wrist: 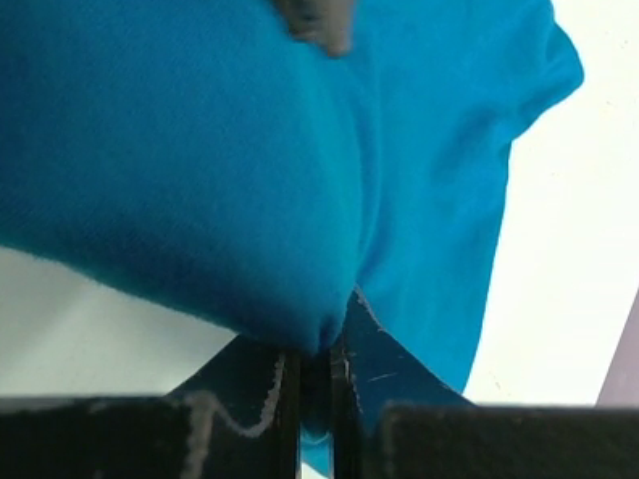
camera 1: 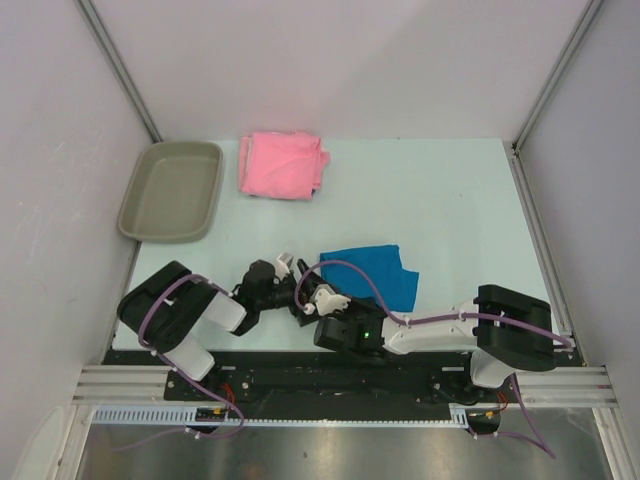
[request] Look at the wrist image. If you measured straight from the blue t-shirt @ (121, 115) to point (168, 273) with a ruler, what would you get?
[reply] approximately 0.028m
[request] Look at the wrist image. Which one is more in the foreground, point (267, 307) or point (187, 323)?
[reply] point (267, 307)
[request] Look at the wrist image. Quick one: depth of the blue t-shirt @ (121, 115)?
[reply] approximately 0.103m
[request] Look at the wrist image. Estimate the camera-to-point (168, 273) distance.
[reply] approximately 0.107m
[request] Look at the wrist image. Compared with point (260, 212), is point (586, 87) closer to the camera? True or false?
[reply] false
